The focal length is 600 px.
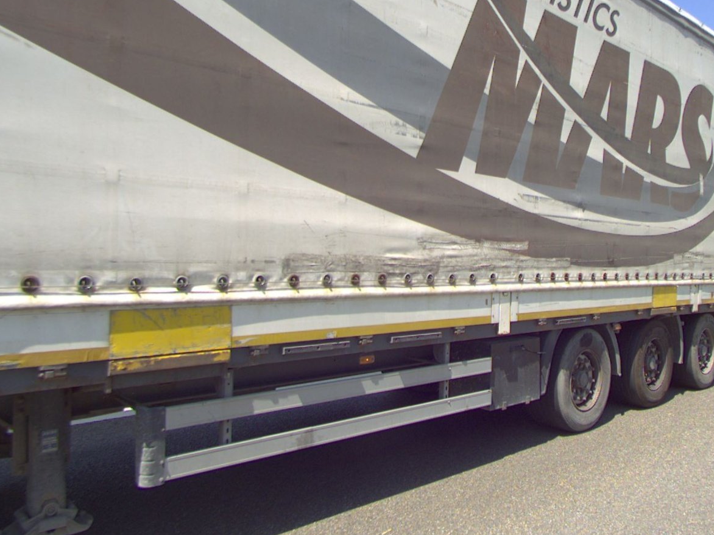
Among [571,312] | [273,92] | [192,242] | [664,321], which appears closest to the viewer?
[192,242]

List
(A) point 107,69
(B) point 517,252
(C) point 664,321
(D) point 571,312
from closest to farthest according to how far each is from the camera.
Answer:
(A) point 107,69 < (B) point 517,252 < (D) point 571,312 < (C) point 664,321

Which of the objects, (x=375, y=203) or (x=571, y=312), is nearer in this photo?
(x=375, y=203)

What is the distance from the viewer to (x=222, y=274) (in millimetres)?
2943

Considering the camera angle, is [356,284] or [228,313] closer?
[228,313]

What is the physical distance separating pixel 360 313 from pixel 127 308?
128 centimetres

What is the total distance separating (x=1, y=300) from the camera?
2.39m

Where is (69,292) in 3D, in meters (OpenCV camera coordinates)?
(-1.16, 0.10, 2.56)

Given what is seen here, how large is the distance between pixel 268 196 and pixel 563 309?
2.73 metres

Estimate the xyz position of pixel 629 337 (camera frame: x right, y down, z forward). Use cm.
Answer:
(266, 66, 571)

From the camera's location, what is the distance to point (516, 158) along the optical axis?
14.0ft

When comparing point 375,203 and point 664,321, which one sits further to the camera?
point 664,321

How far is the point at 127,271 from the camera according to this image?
2.70 metres

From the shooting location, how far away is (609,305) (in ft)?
17.0

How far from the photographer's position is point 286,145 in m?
3.15

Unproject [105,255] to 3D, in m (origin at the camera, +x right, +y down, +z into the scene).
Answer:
(-1.06, -0.05, 2.65)

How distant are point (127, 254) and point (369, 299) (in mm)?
1365

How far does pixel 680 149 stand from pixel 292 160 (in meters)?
4.64

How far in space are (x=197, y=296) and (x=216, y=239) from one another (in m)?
0.28

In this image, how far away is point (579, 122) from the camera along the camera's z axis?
4.84m

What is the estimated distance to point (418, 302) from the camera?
3.76m

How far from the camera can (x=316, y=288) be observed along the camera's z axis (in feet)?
10.7

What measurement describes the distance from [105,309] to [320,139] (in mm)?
1348
